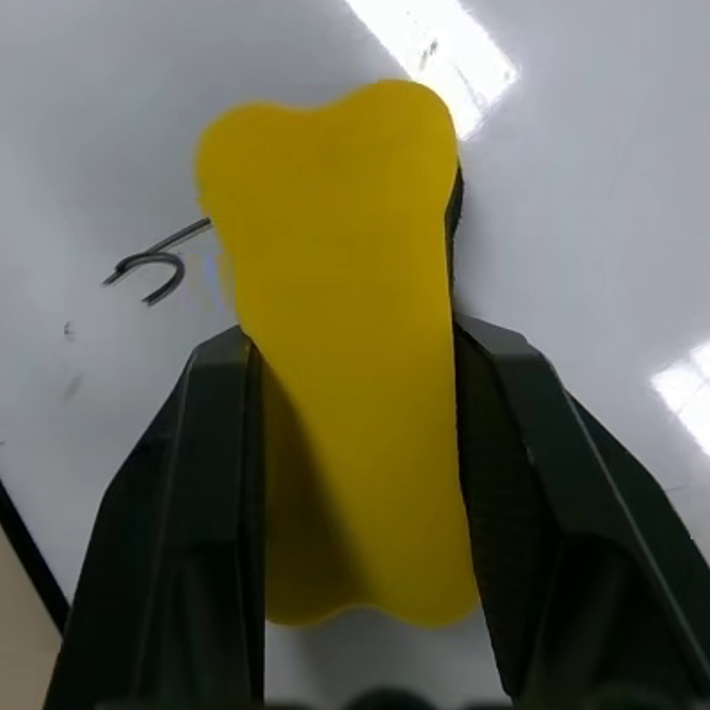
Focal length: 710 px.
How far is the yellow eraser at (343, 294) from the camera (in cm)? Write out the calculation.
True span ≈ 6.5 cm
Edge pixels: (319, 107), (385, 612)
Apparent span = √((385 - 319)² + (612 - 107)²) = 509 px
Depth = focal length · true span / apparent span = 710 · 6.5 / 509 = 9.1 cm
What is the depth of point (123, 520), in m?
0.064
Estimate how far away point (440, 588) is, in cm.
8.6
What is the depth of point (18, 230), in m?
0.131
